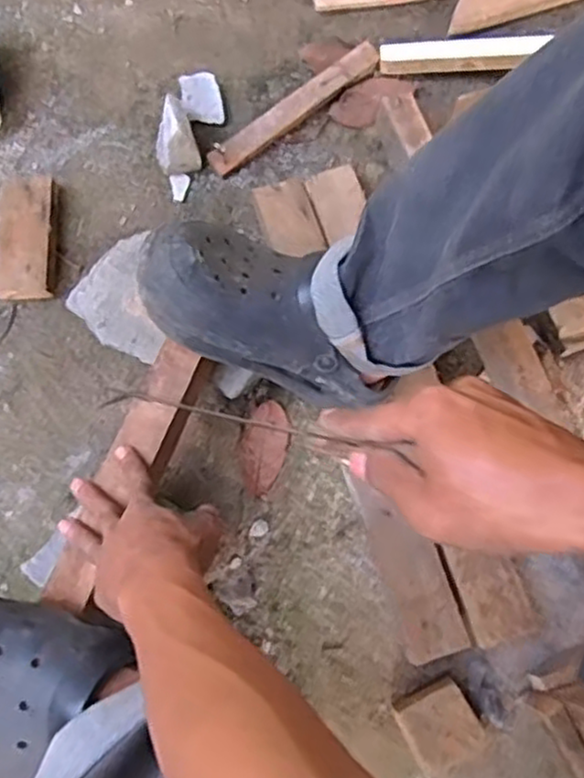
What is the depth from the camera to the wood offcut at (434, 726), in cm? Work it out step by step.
Opposite edges: (421, 688), (461, 764)
Physical size across the view ≈ 7.9 cm
Apparent size = √((461 − 421)² + (764 − 688)²) = 86 px
Focal length ≈ 720 px
Distance from the camera = focal length × physical size / apparent size = 720 × 7.9 / 86 = 66.1 cm
